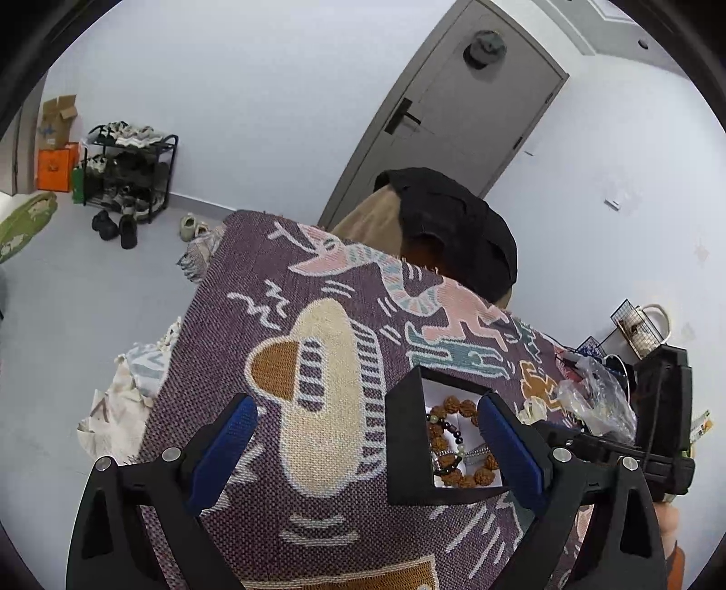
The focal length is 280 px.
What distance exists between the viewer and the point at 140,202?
1074 mm

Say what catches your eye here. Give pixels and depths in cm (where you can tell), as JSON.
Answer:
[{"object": "patterned purple cloth", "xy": [317, 521], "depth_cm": 16.0}, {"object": "shoe rack", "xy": [129, 170]}, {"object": "grey door", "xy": [458, 113], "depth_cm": 122.9}, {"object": "crumpled plastic bag", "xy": [595, 400], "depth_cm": 45.1}, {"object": "black garment", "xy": [453, 218], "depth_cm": 64.9}, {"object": "black jewelry box", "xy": [405, 435], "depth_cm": 21.5}]

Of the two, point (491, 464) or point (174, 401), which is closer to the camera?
point (174, 401)

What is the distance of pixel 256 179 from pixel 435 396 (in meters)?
1.60

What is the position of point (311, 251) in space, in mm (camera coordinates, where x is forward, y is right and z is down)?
(385, -77, -92)

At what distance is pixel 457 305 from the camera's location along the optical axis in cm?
48.8

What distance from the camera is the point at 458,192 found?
669mm

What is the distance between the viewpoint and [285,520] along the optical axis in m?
0.15

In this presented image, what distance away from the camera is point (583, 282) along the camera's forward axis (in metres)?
0.93

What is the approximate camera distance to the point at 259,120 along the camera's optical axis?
115.6cm

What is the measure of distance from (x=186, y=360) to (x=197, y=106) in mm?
1627

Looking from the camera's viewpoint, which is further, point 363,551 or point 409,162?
point 409,162

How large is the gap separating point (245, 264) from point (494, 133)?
1.75m

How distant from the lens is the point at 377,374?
0.30 m

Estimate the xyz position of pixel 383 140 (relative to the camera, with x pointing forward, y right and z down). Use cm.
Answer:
(133.8, 10.1, -97.8)

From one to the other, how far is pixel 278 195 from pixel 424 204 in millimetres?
1207

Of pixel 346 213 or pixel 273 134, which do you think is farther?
pixel 346 213

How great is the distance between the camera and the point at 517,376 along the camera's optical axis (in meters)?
0.44
